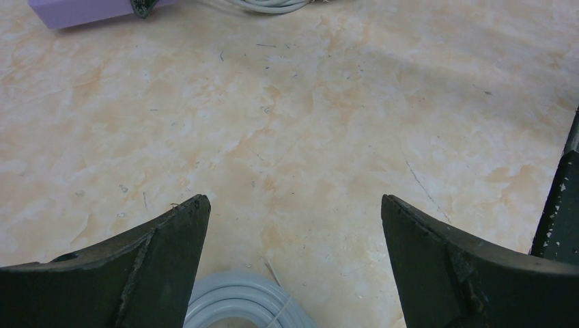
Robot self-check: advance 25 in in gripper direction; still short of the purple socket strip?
No.
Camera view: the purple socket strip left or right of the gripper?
Left.
